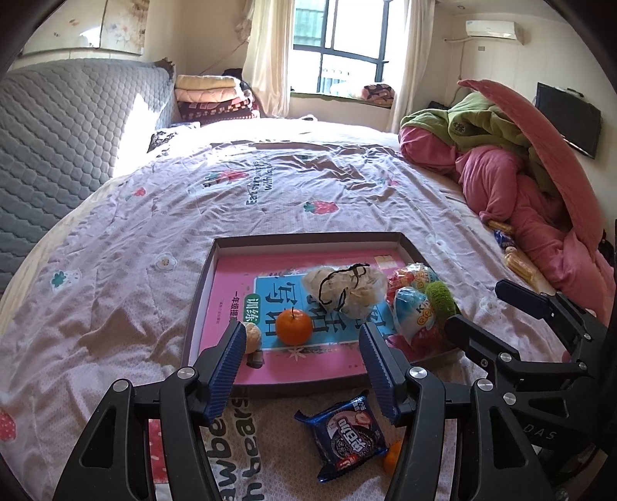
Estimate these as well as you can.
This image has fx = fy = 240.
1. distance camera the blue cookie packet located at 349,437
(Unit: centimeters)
about 15.2 centimeters
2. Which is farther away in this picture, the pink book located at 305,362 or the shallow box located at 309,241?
the shallow box
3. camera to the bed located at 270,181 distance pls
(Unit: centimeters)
about 55.5 centimeters
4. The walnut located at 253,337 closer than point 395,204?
yes
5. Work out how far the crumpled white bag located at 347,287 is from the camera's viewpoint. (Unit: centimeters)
about 22.5 centimeters
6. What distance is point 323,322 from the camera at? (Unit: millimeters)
about 263 millimeters
